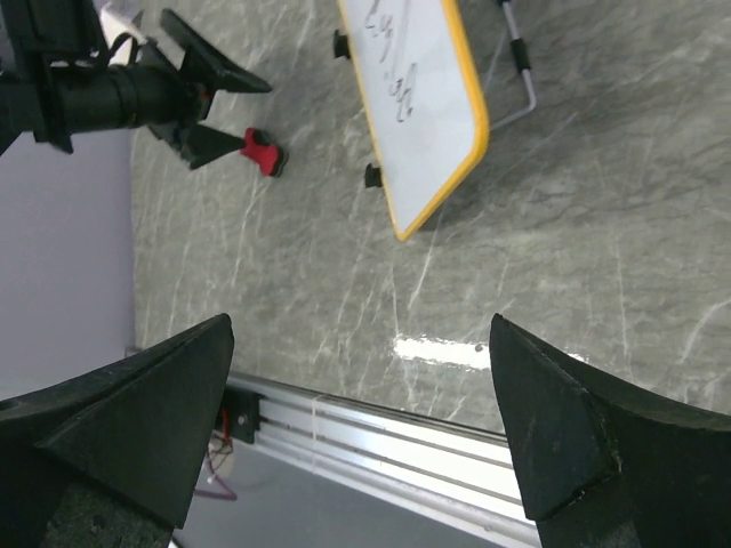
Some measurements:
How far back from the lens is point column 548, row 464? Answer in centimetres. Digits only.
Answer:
9.7
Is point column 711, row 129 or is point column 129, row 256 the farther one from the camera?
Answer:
point column 129, row 256
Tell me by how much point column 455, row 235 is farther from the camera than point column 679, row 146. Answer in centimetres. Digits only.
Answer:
10.8
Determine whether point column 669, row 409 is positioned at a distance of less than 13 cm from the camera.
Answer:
Yes
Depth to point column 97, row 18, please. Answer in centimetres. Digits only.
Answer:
36.8
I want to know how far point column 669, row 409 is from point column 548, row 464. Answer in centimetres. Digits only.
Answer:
3.2
